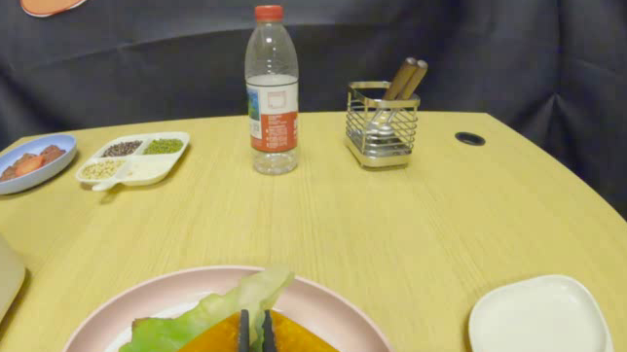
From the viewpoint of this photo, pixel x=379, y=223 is 31.3 cm away.
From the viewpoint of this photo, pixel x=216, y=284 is 21.0 cm away.
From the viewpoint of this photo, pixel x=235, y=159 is 44.5 cm away.
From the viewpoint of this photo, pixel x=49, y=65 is 53.0 cm away.
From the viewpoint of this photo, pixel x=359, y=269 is 25.2 cm away.
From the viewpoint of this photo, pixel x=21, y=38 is 46.0 cm away.
